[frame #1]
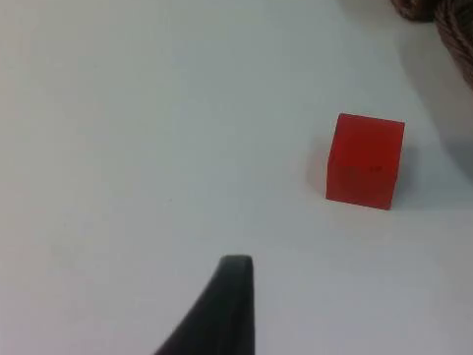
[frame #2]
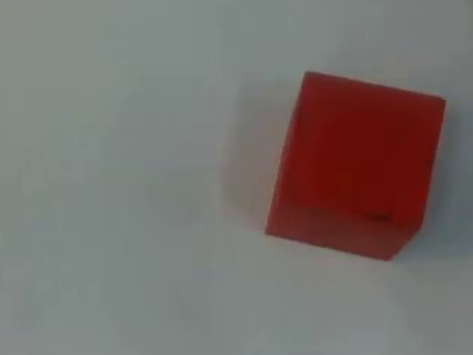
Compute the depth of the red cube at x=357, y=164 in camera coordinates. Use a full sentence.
The distance between the lens and the red cube at x=357, y=164 is 312 millimetres.
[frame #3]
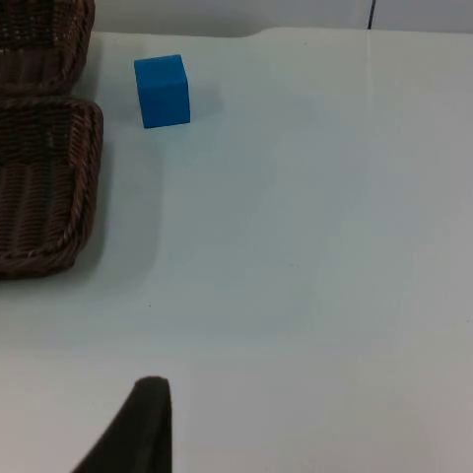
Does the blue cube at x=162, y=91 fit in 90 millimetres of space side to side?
Yes
